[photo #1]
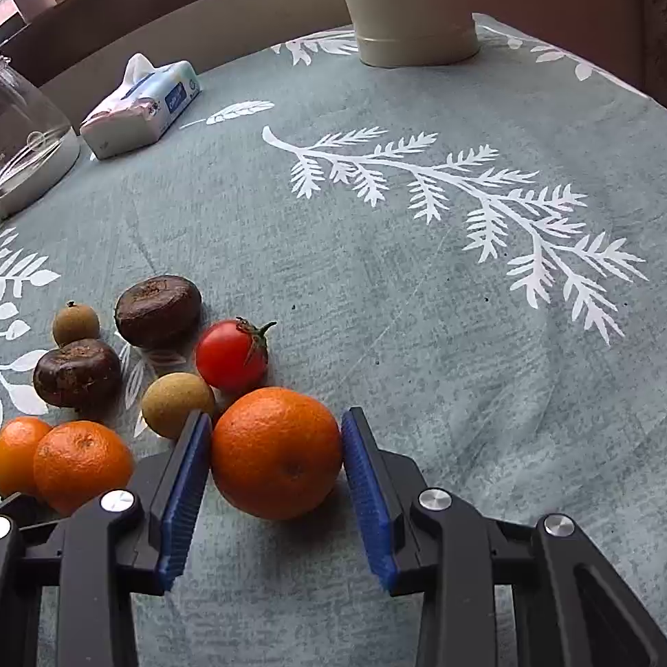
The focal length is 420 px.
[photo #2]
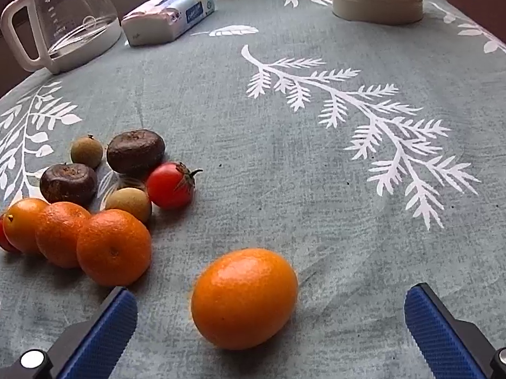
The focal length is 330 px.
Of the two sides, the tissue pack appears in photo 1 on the left.
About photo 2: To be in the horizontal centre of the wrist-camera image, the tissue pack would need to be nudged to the right.
